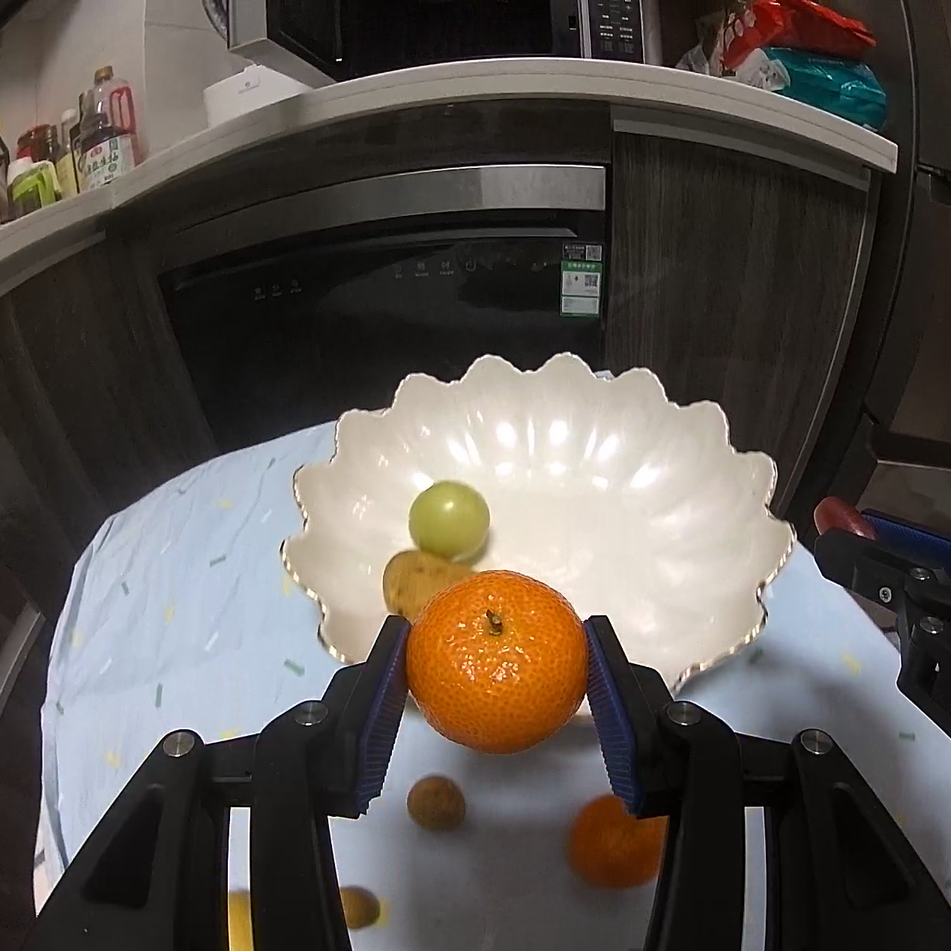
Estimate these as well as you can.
<question>Using the wrist camera's axes, express the position of the large orange mandarin at (494, 650) relative to the white scalloped bowl at (620, 495) as left/right, up/down and forward/back distances. A rough figure will do.</question>
<answer>3 inches left, 2 inches down, 9 inches back</answer>
<question>Is the large orange mandarin at (494, 650) less broad than 0.98 inches?</question>
<answer>Nope</answer>
